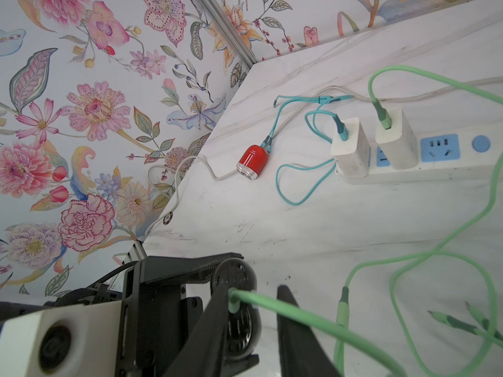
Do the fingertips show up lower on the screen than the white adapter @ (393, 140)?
yes
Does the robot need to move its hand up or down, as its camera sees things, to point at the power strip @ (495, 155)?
up
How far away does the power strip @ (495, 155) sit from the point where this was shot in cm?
21.7
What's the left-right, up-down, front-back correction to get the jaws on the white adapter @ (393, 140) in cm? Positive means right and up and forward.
(15.2, 2.2, 16.3)
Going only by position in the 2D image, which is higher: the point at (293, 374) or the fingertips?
the fingertips
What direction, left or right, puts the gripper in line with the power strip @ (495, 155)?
right
